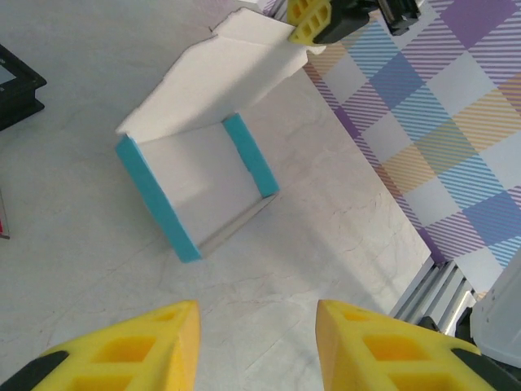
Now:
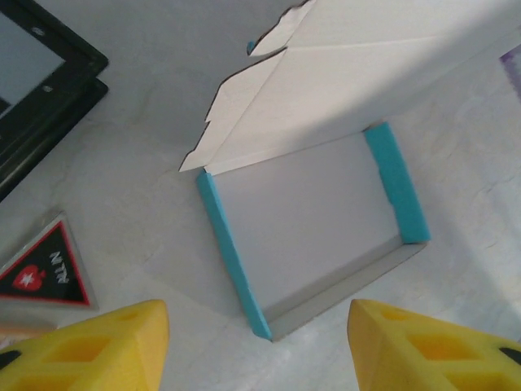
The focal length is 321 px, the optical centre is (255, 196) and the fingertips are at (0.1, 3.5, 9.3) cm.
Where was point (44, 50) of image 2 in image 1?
[3, 70]
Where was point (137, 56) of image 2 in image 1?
[68, 93]
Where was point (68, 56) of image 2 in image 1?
[19, 75]
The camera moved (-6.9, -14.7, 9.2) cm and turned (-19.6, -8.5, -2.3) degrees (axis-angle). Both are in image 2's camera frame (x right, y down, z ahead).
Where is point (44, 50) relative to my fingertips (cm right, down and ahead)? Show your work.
In image 1: (3, 70)
Lens distortion: small
Corrected for the turn = (3, 70) rotated by (19.6, 8.5, 2.3) degrees = (36, -70)
Shift in y = -70 − 50 = -120 px
Pixels from centre = -70 − 196 = -266 px
Depth = (focal length × move down − pixels from centre × move ahead) ÷ shift = (321 × (-14.7) − (-266) × 9.2) ÷ (-120) = (-4718.7 − (-2447.2)) ÷ (-120) = -2271.5 ÷ (-120) = 18.9 cm
Right of the camera ≈ -12.6 cm
Down from the camera ≈ -8.7 cm
Offset = (right, down, depth) − fingertips = (-12.6, -8.7, 18.9) − (0.1, 3.5, 9.3) = (-12.7, -12.2, 9.6) cm
Would closing now pinch that exact spot? no
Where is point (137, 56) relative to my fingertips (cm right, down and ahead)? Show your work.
In image 1: (68, 93)
Lens distortion: small
Corrected for the turn = (68, 93) rotated by (19.6, 8.5, 2.3) degrees = (106, -42)
Shift in y = -42 − 56 = -98 px
Pixels from centre = -42 − 196 = -238 px
Depth = (focal length × move down − pixels from centre × move ahead) ÷ shift = (321 × (-14.7) − (-238) × 9.2) ÷ (-98) = (-4718.7 − (-2189.6)) ÷ (-98) = -2529.1 ÷ (-98) = 25.8 cm
Right of the camera ≈ -9.6 cm
Down from the camera ≈ -11.4 cm
Offset = (right, down, depth) − fingertips = (-9.6, -11.4, 25.8) − (0.1, 3.5, 9.3) = (-9.7, -14.9, 16.5) cm
Would closing now pinch that exact spot? no
